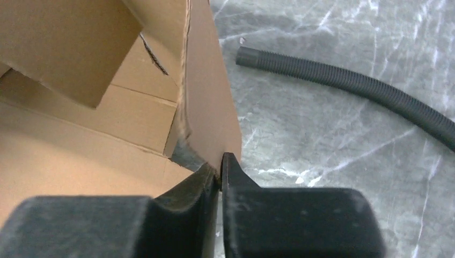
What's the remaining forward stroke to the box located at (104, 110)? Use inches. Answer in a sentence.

Moving straight along its axis, the tool tip reaches the level of the box located at (104, 110) after 4.0 in.

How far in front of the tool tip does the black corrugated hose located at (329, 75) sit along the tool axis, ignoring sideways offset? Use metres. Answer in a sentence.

The approach-axis offset between the TCP and the black corrugated hose located at (329, 75) is 0.143 m.

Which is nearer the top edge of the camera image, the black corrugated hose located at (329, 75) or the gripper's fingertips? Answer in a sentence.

The black corrugated hose located at (329, 75) is nearer the top of the camera image than the gripper's fingertips.

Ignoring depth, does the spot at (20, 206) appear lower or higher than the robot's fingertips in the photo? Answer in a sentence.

In the photo, the spot at (20, 206) appears lower than the robot's fingertips.

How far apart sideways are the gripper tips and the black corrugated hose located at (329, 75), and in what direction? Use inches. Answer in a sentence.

The side-to-side move that centers the gripper on the black corrugated hose located at (329, 75) is 4.8 in to the right.

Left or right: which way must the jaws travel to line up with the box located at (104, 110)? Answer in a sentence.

To center on the box located at (104, 110), the arm must translate left.

